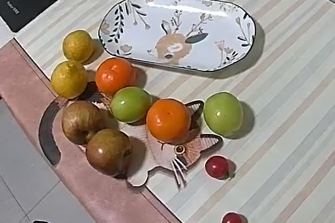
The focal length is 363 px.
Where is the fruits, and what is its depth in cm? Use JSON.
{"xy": [128, 105], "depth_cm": 52.2}
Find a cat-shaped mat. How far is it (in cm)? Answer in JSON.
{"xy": [178, 157], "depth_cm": 52.3}
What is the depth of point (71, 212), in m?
1.31
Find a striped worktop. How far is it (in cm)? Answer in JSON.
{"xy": [331, 98], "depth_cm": 54.8}
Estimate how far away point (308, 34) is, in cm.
61.1
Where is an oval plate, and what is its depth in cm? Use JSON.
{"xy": [181, 39], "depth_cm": 61.8}
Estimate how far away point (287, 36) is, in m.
0.61
